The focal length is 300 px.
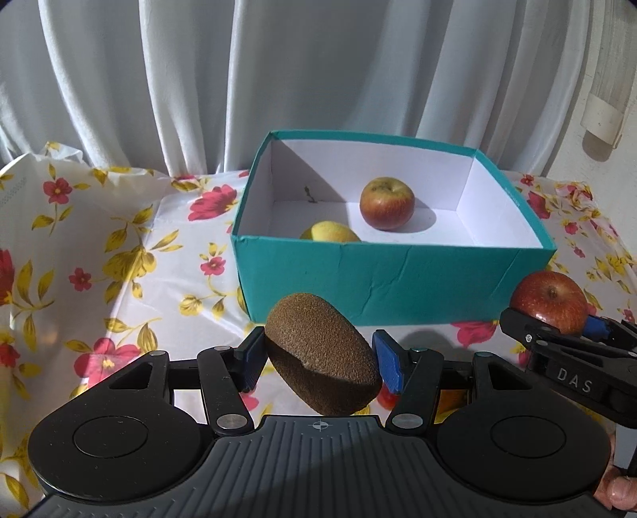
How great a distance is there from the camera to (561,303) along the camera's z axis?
149mm

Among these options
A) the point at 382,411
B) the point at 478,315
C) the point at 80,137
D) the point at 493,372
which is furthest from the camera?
the point at 80,137

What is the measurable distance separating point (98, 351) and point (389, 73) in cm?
55.1

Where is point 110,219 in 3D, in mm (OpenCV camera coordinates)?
(-281, -59, 328)

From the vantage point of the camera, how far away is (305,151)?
36.1 cm

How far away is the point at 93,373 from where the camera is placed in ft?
0.720

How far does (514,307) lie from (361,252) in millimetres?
119

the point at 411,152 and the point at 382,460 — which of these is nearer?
the point at 382,460

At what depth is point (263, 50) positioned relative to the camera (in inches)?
12.66

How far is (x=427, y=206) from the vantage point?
0.419 m

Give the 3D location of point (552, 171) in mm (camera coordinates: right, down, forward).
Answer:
(586, -229, 549)

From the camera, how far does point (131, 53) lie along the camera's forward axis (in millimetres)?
295

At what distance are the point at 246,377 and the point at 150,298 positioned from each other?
0.805ft

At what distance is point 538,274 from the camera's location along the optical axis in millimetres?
177

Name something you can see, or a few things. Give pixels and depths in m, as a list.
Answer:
- yellow fruit (332, 232): 0.287 m
- red apple (551, 300): 0.155 m
- teal box (390, 279): 0.226 m
- brown kiwi (320, 354): 0.118 m

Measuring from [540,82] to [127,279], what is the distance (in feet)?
2.744

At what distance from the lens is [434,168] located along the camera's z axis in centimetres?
37.1

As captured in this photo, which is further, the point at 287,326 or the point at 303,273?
the point at 303,273
